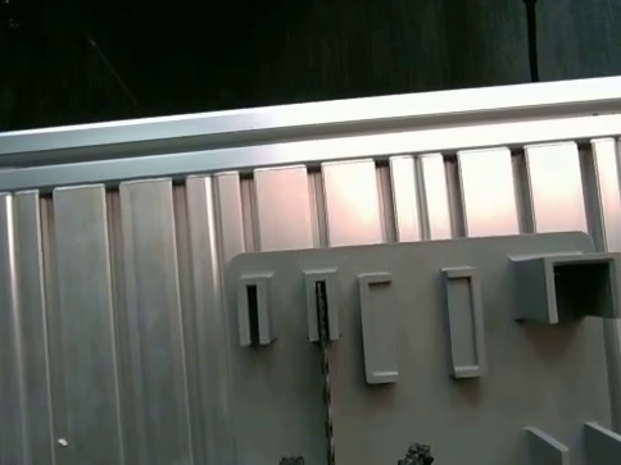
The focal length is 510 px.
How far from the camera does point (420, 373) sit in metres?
0.28

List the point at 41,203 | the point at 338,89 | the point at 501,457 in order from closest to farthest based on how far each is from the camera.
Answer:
the point at 501,457 → the point at 41,203 → the point at 338,89

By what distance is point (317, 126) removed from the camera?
0.30 meters

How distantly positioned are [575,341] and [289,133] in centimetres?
20.1

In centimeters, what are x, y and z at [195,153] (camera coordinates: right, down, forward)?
(-6.6, -4.6, 29.8)

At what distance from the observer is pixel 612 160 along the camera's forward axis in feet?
0.97

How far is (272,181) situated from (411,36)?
3.243ft

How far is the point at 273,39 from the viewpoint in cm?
116.8

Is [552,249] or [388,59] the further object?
[388,59]

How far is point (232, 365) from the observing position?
28.1 centimetres

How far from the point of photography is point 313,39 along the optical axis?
1166 mm

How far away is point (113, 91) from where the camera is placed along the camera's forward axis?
3.823 ft

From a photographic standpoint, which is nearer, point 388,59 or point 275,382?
point 275,382

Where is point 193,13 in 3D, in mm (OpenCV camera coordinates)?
(-267, -499, 1182)

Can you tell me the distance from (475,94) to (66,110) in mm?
1098

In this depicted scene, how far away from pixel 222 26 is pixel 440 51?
19.49 inches

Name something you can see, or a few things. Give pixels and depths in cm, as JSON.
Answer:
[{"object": "stick", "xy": [330, 433], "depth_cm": 26.7}, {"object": "grey fixture plate", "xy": [481, 433], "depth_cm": 27.4}, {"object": "ribbed metal table", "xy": [86, 368], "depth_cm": 28.6}]

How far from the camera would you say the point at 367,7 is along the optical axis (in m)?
1.17
